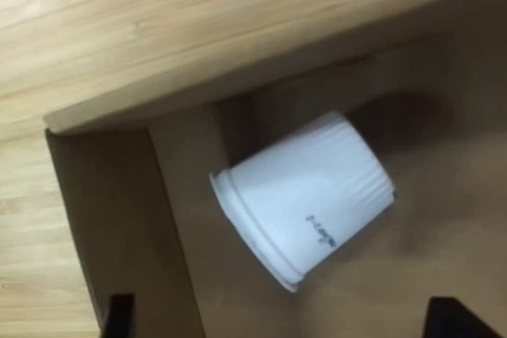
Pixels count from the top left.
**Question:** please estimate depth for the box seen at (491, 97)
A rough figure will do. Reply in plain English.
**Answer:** The box seen at (491, 97) is at a depth of 0.17 m.

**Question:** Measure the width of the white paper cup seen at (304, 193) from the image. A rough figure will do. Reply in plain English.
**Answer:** In reality, the white paper cup seen at (304, 193) is 0.05 m wide.

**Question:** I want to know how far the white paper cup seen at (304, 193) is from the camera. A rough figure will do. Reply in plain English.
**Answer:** The white paper cup seen at (304, 193) sits 0.16 m from the camera.

